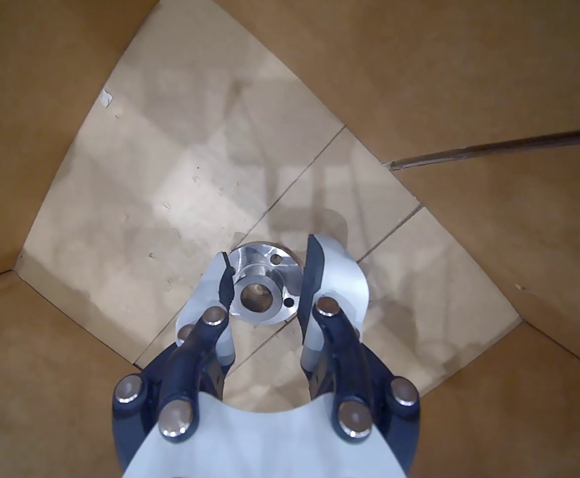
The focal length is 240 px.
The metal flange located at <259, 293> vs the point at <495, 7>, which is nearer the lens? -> the point at <495, 7>
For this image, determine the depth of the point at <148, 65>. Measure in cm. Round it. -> 12 centimeters
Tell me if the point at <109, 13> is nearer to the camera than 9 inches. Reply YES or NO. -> YES
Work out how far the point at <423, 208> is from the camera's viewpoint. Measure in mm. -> 144 millimeters
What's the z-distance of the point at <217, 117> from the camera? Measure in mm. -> 131 millimeters
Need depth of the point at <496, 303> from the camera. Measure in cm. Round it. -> 16 centimeters
